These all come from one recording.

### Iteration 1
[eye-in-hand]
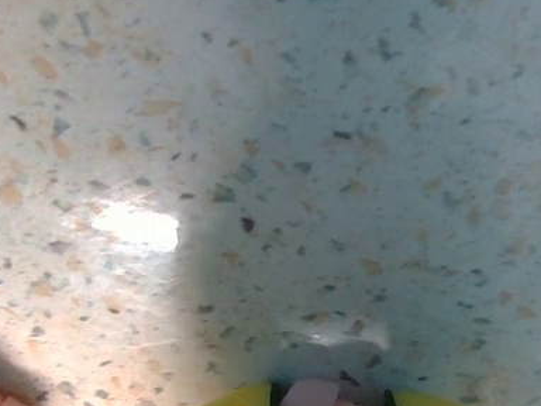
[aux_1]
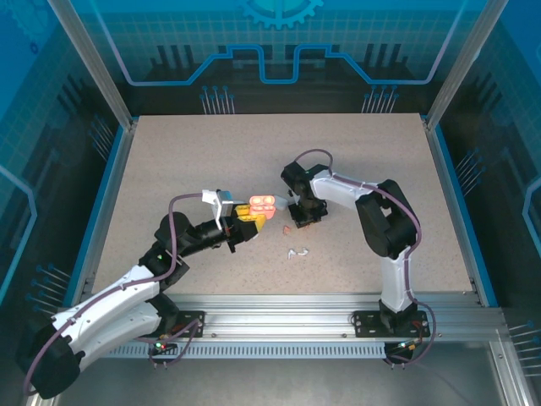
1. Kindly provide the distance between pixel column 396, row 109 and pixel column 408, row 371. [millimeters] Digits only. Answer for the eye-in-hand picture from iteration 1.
44

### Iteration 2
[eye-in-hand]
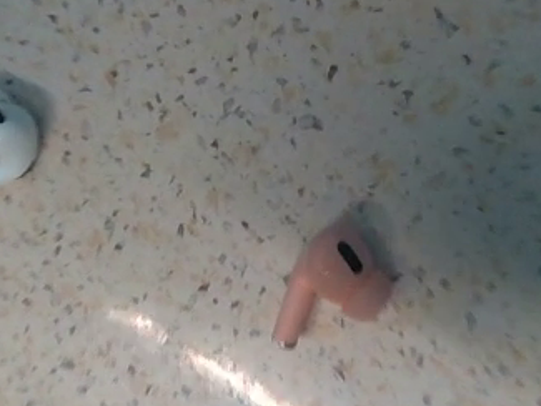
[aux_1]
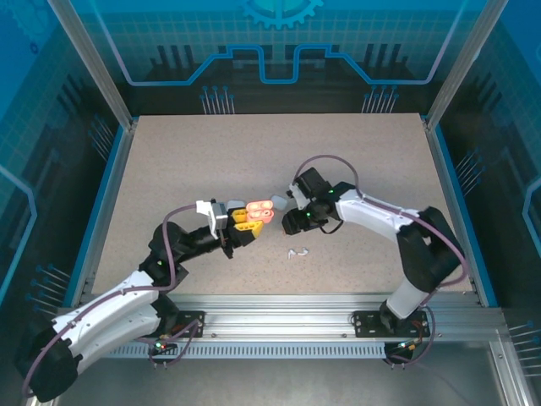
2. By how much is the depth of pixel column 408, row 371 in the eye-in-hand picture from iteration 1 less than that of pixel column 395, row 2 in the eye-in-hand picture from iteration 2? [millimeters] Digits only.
54
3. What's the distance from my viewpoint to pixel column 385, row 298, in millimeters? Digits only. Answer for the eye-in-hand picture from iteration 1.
83
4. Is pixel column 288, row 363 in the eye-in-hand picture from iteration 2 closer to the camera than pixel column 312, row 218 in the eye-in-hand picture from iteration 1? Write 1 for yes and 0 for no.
0
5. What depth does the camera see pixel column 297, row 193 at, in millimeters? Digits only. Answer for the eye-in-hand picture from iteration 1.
78
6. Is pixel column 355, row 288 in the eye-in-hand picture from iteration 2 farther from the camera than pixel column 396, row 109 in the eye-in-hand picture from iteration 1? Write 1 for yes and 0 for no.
1
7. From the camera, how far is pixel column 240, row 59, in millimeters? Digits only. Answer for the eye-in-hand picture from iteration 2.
156
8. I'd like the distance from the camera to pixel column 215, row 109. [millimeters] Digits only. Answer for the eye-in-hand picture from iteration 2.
159
